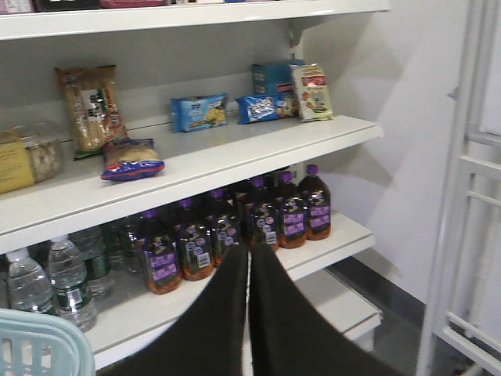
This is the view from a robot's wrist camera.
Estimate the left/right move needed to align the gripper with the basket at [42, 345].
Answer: 7.2 inches left, approximately.
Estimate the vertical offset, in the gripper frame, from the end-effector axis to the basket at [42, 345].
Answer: A correction of 7.6 inches down.
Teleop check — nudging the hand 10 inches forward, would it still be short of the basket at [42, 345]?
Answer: No.
